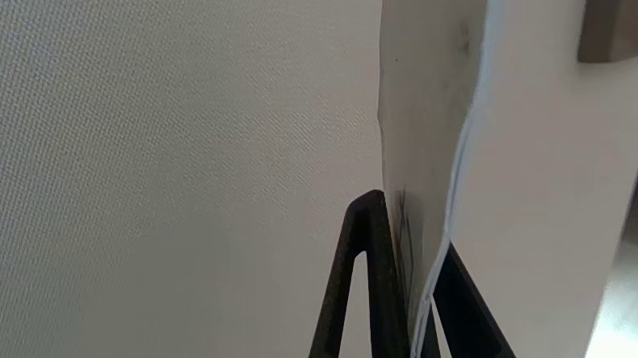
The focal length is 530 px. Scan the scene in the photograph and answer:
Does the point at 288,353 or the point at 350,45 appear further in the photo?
the point at 288,353

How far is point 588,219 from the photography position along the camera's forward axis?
39.9cm

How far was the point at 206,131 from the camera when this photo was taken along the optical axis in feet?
0.701

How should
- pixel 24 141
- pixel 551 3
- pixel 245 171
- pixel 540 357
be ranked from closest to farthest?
1. pixel 24 141
2. pixel 245 171
3. pixel 551 3
4. pixel 540 357

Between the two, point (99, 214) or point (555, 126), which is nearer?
point (99, 214)

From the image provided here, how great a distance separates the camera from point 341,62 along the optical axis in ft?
0.765

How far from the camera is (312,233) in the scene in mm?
262

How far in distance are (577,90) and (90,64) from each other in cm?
27.9

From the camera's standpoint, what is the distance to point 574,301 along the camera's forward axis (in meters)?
0.444

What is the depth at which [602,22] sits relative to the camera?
29.8 cm

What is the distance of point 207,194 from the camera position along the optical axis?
0.735 ft

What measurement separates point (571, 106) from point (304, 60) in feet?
0.648

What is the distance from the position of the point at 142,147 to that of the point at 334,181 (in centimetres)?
9.2

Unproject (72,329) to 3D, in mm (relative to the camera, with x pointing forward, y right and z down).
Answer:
(217, -103, 63)

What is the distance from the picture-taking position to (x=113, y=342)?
0.229 metres

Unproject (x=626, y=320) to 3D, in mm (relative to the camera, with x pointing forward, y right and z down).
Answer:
(1226, 756, 347)

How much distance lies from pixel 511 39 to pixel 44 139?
0.227 m

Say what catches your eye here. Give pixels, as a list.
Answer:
- sign (426, 118)
